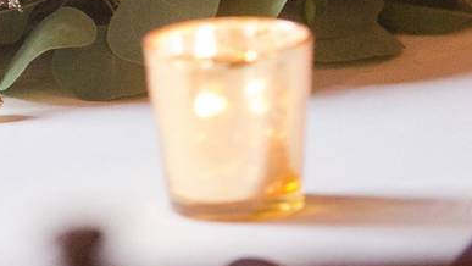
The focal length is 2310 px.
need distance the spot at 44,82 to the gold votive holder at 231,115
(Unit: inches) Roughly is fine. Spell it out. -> six inches
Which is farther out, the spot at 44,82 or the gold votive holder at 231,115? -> the spot at 44,82
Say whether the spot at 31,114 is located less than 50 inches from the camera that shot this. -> yes
